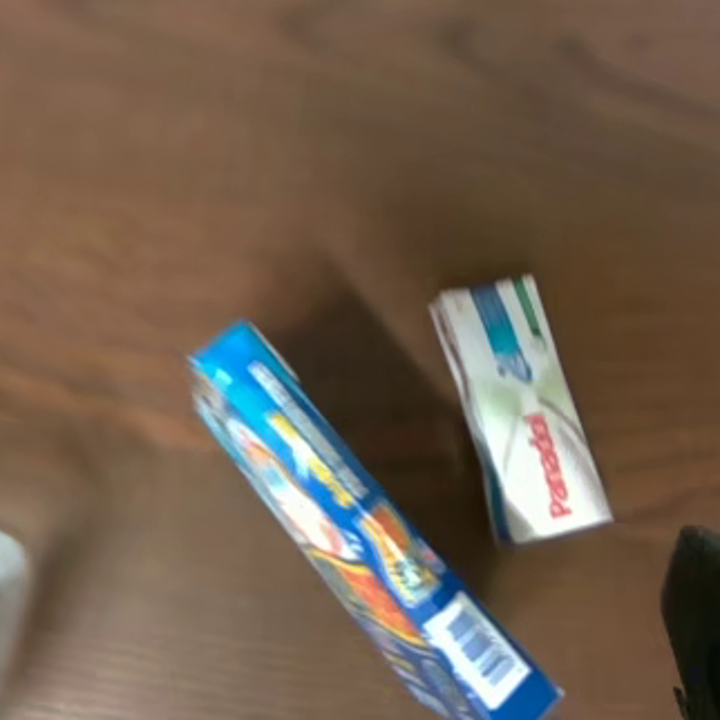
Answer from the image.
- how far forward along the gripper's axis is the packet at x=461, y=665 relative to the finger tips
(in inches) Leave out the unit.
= 3.8
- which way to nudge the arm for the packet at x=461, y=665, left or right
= right
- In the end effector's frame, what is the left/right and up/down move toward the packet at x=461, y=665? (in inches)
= 2.0 to the right / 5.2 down
